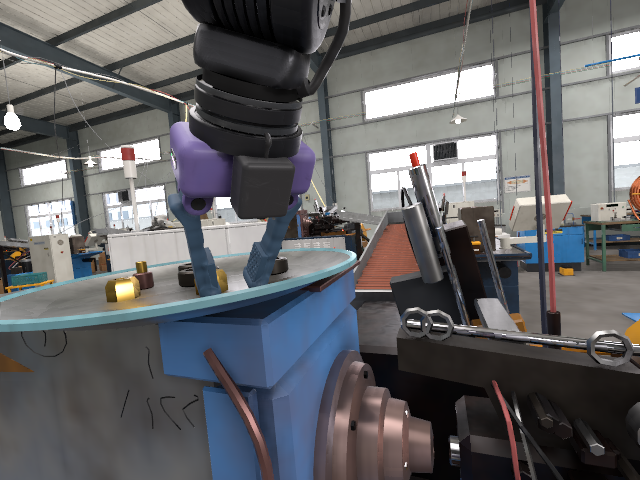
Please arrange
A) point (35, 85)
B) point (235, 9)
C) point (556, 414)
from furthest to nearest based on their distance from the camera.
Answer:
point (35, 85) > point (556, 414) > point (235, 9)

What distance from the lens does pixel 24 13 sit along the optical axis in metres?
7.206

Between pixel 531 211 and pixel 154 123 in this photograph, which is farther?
pixel 154 123

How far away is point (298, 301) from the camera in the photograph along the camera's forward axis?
29.3 centimetres

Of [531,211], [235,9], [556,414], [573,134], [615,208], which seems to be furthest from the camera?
[573,134]

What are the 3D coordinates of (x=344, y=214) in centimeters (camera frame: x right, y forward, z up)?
(28.5, 362.9, 29.6)

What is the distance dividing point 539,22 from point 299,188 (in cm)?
1098.9

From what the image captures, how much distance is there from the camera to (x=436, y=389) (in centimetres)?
54.2

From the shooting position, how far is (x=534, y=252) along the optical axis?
5.507m

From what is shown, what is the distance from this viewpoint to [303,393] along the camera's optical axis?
0.935 ft

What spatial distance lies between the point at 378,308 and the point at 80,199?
17.510 metres

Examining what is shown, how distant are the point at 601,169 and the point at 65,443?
10586 millimetres

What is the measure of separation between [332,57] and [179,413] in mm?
310

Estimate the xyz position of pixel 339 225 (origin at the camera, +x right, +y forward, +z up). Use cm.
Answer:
(63.3, 1014.5, 47.1)

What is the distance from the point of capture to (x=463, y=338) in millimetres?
325

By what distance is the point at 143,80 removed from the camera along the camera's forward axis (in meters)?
10.660

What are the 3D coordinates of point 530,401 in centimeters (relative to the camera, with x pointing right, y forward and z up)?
(18.8, 27.9, -14.4)

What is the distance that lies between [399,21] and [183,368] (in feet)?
34.373

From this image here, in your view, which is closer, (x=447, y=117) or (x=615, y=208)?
(x=615, y=208)

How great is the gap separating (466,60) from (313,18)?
10506 millimetres

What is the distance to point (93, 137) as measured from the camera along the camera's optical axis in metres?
13.889

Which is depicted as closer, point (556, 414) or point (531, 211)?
point (556, 414)

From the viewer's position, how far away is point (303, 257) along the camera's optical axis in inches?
19.46
